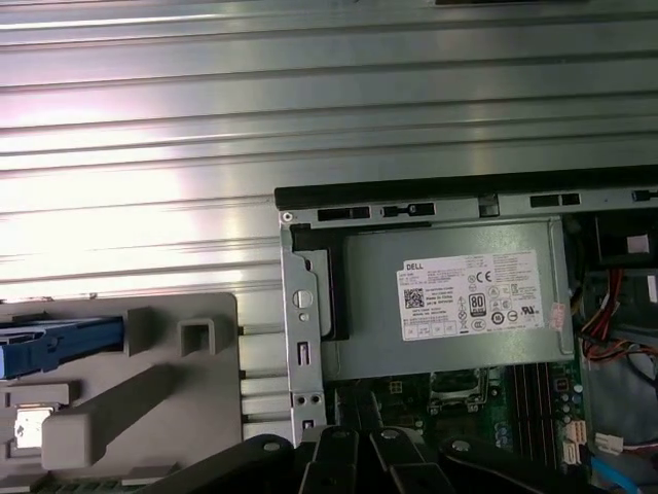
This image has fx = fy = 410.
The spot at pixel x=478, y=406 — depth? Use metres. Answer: That's 0.351 m.
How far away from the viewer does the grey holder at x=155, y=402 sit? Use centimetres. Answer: Depth: 33.2 cm.
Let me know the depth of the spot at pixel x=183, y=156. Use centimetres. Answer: 37.4 cm from the camera.
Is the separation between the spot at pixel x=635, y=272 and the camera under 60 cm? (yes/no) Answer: yes
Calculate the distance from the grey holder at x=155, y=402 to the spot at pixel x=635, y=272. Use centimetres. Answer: Close to 39.5 cm.
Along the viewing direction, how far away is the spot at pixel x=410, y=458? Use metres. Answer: Roughly 0.101 m.
